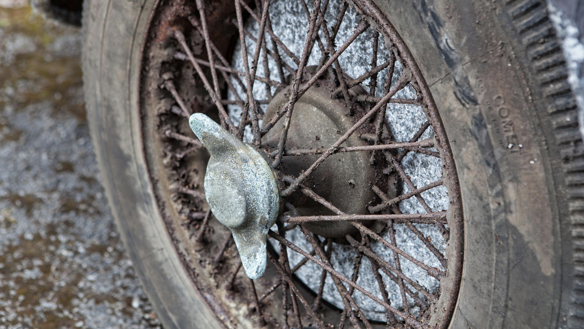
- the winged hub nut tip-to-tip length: 6.6 in
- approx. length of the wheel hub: 6.7 in
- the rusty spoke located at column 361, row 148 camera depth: 29.0 in
